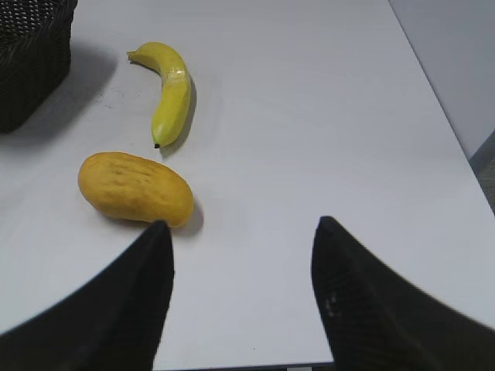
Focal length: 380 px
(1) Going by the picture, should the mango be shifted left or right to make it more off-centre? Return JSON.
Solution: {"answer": "left"}
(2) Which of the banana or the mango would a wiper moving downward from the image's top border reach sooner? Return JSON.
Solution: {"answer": "the banana"}
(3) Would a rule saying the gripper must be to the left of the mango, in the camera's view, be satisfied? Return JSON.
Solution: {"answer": "no"}
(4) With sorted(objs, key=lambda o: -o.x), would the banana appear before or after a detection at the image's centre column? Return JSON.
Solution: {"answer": "after"}
